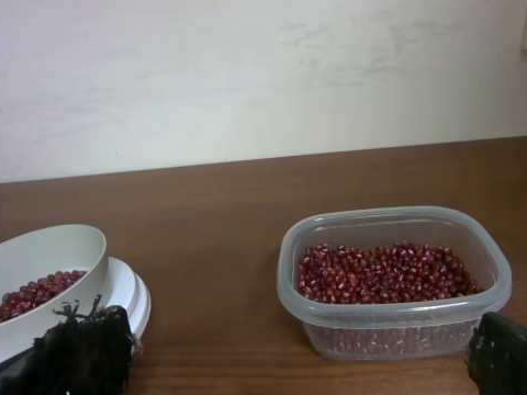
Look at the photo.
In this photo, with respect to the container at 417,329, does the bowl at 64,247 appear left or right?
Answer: left
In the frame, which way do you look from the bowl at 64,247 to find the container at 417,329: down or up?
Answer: down
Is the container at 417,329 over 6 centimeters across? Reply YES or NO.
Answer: YES
